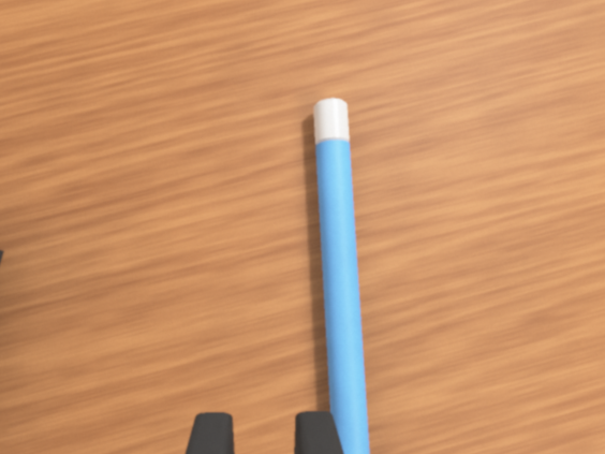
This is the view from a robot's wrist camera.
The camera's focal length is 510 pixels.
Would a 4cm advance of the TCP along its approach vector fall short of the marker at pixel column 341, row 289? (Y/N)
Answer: Y
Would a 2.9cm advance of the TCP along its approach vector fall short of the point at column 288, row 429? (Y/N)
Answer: Y
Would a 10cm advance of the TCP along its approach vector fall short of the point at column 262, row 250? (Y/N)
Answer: N
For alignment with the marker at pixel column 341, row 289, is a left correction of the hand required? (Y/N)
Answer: N
